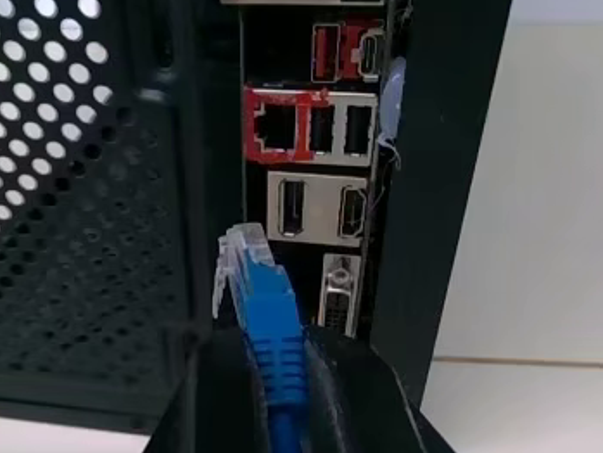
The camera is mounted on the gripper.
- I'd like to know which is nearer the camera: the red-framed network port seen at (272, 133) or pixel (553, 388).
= red-framed network port seen at (272, 133)
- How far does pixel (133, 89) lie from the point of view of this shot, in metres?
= 0.167
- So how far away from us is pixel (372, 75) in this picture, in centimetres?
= 16.5
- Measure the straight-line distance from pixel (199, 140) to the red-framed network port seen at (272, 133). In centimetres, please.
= 1.9
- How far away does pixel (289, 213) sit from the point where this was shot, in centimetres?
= 18.8
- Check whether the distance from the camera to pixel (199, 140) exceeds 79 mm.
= Yes.
